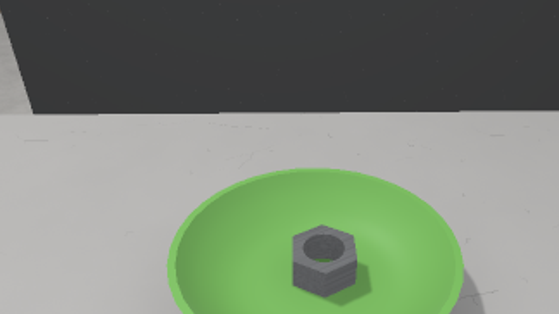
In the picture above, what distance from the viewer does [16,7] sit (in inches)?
26.95

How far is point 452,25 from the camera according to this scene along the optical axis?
686mm

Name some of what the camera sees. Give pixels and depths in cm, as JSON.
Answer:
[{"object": "nut", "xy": [323, 247], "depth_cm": 22.9}]

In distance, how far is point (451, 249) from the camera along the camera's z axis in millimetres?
209

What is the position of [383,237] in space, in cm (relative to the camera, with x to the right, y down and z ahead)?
(4.7, 3.6, 23.8)

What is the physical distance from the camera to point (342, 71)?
0.721 metres

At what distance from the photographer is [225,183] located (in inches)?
11.37

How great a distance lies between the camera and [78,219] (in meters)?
0.267

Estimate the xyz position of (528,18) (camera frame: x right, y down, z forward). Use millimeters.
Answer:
(318, -177, 679)

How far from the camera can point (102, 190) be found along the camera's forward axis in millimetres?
286

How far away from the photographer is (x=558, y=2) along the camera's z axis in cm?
66.8
